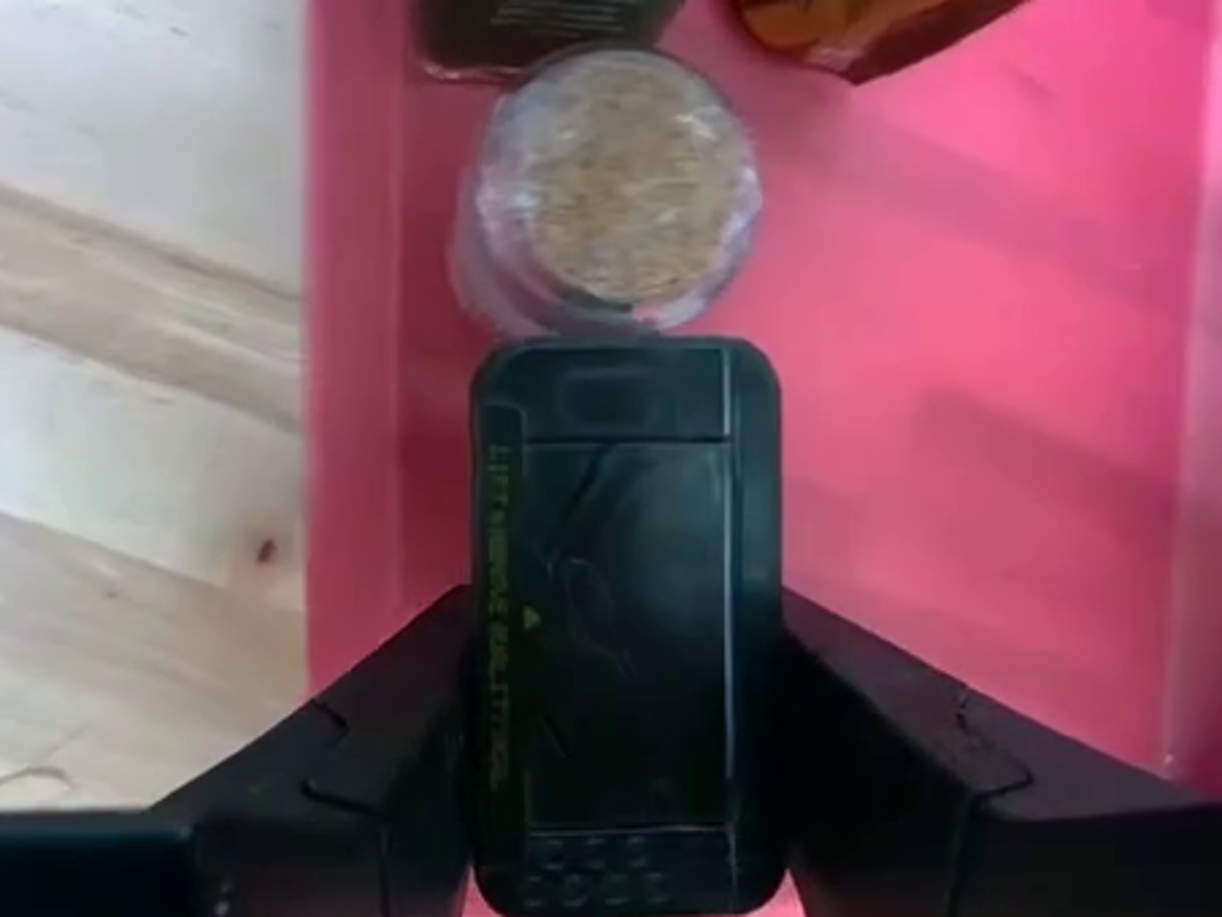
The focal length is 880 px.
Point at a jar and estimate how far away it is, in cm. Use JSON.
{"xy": [606, 177], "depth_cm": 10.8}
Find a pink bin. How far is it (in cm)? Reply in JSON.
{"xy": [985, 407], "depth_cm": 18.0}
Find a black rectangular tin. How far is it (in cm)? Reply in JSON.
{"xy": [628, 623], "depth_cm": 8.7}
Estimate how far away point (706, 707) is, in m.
0.088
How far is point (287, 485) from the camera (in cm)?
16.3
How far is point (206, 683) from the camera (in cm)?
16.4
